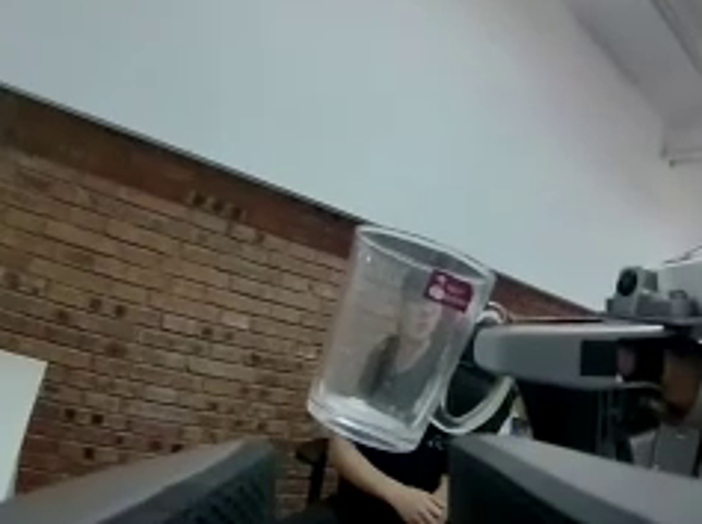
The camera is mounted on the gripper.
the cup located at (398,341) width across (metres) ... 0.06
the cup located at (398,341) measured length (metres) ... 0.10
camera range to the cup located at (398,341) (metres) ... 0.21
